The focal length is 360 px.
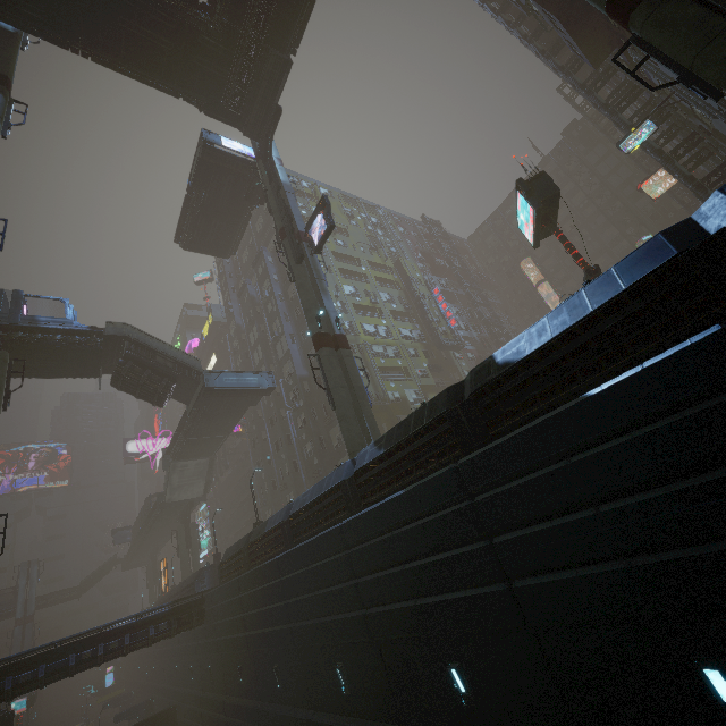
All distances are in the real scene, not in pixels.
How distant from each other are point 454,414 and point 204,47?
28431mm

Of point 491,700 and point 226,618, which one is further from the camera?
point 226,618

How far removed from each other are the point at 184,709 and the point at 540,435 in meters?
38.8

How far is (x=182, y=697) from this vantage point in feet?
98.7

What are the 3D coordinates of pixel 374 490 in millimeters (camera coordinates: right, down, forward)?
(420, 4499, 12797)

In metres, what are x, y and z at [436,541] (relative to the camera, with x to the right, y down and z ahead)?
(1.96, 4.78, 9.72)

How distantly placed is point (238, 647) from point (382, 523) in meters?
16.3

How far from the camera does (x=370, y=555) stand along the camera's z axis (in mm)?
11820

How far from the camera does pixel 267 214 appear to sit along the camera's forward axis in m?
47.7

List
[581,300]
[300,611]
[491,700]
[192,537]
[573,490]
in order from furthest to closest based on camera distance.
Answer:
[192,537]
[300,611]
[491,700]
[581,300]
[573,490]

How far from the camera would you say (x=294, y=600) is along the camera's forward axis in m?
15.7

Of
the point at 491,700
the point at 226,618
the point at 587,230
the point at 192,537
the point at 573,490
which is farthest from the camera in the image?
the point at 587,230

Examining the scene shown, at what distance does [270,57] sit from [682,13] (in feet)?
77.8

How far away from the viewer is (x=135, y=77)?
948 inches

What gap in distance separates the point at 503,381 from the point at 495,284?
220 ft

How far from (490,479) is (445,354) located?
41.3 m

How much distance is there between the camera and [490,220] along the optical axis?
76.1 meters

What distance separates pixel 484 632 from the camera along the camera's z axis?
8734 mm

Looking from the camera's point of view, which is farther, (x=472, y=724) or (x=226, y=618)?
(x=226, y=618)

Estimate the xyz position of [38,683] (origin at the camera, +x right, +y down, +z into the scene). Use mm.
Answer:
(-18046, 17794, 20156)

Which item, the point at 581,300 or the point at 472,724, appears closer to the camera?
the point at 581,300

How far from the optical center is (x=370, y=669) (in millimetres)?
11969

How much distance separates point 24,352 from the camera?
24266 mm
